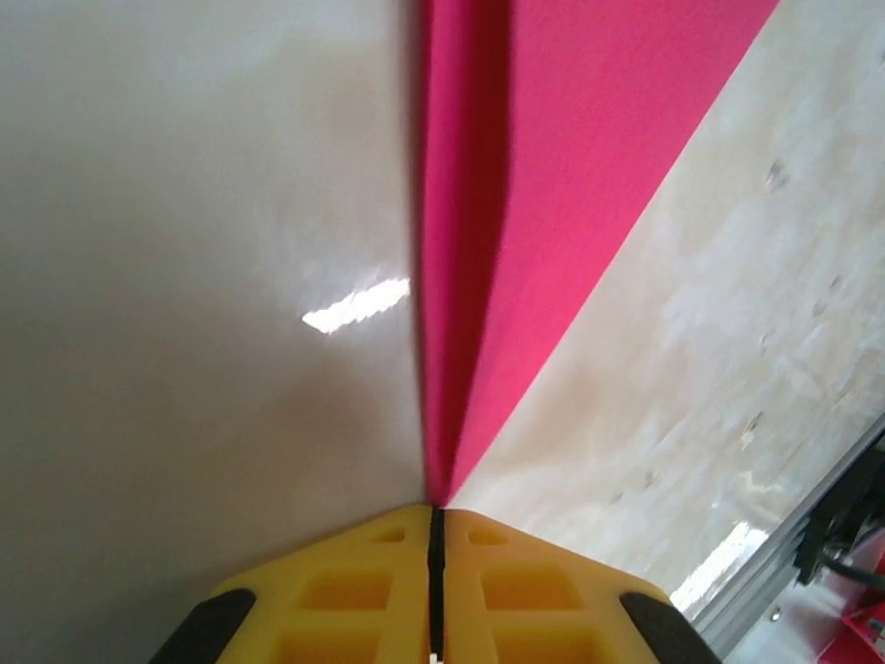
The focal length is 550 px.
### How far is the pink sheet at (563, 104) from where the fingertips are?
[a] 15 cm
[b] 7 cm
b

